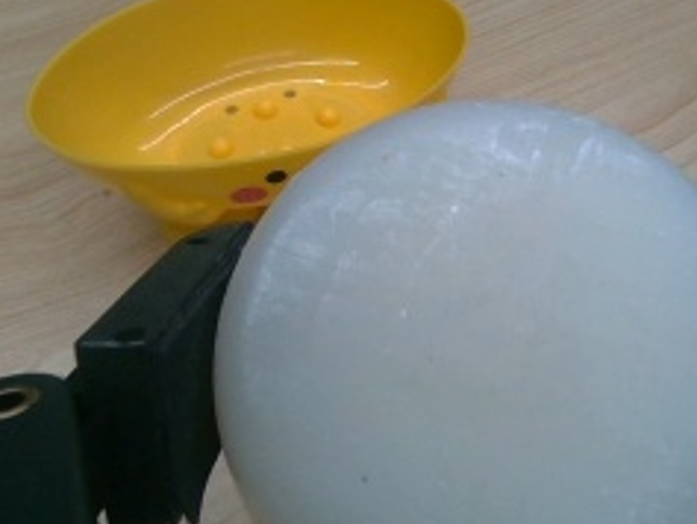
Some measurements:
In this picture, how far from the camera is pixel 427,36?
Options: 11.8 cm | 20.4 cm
20.4 cm

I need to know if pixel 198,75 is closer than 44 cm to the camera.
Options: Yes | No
Yes

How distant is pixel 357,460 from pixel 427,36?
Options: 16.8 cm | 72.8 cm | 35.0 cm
16.8 cm

